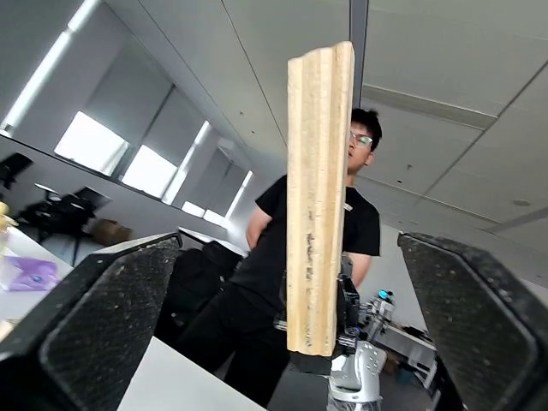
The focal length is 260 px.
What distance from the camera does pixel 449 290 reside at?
68 mm

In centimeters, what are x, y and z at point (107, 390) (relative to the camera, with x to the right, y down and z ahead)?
(-4.1, 3.9, 6.1)

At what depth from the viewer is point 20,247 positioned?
85.8 cm

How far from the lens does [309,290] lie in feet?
0.595

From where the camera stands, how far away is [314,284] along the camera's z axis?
17.9 cm

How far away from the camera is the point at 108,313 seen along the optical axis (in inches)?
2.41

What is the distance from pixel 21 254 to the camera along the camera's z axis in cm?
81.8

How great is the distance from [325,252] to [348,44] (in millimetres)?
122

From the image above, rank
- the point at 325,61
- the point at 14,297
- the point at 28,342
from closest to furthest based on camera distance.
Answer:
the point at 28,342
the point at 325,61
the point at 14,297

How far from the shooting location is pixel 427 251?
0.079 m

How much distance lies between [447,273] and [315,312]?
128 mm

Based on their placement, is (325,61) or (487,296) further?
(325,61)

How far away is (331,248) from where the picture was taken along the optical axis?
0.565ft

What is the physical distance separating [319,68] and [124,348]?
6.22 inches

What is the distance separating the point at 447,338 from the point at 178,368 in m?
0.717

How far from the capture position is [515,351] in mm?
46

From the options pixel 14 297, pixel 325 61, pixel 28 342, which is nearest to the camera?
pixel 28 342

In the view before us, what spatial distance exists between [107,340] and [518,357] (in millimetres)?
85

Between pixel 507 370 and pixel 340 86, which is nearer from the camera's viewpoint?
pixel 507 370

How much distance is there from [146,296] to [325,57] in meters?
0.150

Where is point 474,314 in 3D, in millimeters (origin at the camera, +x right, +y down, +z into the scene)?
(42, 20, 58)

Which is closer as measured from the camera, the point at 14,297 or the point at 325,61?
the point at 325,61

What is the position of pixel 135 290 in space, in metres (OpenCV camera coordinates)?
(-0.041, 0.019, 0.072)
